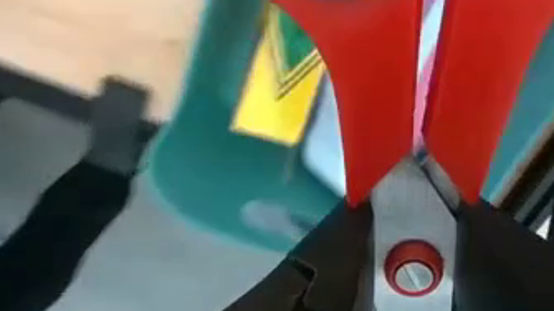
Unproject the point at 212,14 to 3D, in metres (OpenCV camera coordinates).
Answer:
(-0.028, -0.063, 0.242)

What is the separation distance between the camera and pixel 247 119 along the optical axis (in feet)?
0.73

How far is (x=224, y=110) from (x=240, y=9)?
55 mm

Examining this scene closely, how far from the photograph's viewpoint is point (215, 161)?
0.28 meters

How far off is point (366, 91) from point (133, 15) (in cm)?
23.4

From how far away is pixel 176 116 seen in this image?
0.27m

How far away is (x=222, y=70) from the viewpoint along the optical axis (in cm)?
28.3

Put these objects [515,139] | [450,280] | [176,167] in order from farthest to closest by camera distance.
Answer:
[176,167]
[515,139]
[450,280]

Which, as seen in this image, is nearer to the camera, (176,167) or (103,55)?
(176,167)

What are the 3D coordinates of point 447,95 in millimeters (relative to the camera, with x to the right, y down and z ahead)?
(26, -9, 80)

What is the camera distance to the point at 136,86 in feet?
1.03

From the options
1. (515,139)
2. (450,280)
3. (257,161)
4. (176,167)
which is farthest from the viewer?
(257,161)

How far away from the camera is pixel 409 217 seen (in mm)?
92

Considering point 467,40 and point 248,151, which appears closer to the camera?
point 467,40

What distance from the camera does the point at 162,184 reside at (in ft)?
0.86

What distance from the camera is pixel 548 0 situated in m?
0.07

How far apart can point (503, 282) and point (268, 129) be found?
0.518 ft

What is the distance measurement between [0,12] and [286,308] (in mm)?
291

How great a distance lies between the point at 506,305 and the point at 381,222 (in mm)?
26

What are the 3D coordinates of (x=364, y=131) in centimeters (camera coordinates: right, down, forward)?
(1.4, -0.4, 8.5)

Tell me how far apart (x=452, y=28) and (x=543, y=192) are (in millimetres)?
226

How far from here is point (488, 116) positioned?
0.265ft

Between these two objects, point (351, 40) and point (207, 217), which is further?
point (207, 217)
